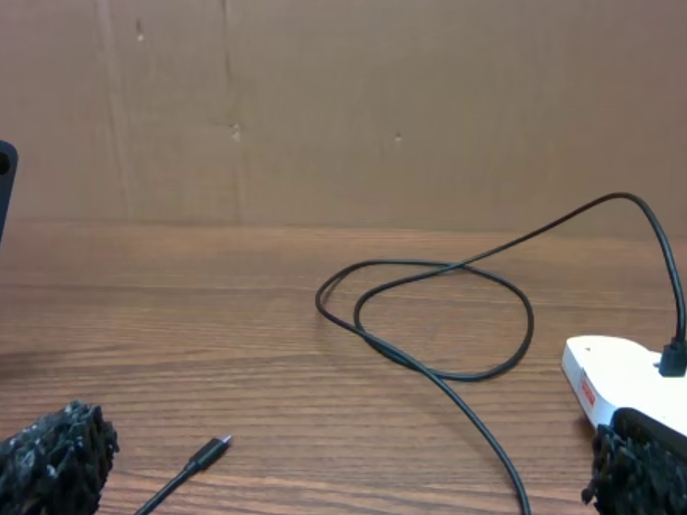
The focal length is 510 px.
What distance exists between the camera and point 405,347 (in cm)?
41.8

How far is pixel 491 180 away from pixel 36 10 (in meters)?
0.545

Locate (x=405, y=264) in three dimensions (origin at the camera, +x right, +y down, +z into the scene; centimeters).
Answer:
(6.7, 0.7, 54.5)

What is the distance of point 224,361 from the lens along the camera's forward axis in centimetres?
40.4

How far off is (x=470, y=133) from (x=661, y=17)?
0.735 feet

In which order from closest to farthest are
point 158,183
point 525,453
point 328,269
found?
point 525,453 < point 328,269 < point 158,183

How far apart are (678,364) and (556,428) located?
0.087 meters

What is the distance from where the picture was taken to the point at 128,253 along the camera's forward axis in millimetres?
574

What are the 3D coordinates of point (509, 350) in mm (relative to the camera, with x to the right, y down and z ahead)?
(136, 76, 411)

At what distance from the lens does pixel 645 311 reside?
1.509 feet

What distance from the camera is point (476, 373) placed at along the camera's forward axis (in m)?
0.383

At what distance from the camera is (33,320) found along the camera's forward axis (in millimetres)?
457

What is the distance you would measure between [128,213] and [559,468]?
1.856 feet

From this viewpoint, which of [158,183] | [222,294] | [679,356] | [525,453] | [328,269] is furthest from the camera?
[158,183]

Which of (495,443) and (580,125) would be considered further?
(580,125)

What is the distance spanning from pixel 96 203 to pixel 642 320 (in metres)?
0.632

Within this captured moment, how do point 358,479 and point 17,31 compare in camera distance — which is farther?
point 17,31

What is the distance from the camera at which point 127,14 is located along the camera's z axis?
1.808 ft

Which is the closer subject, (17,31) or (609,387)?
(609,387)

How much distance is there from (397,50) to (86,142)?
38.6cm

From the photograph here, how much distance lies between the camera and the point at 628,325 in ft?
1.442

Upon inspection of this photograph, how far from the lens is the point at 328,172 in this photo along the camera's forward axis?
0.610 m

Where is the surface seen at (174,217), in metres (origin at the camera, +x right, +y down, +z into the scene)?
(-0.215, -0.051, 0.652)
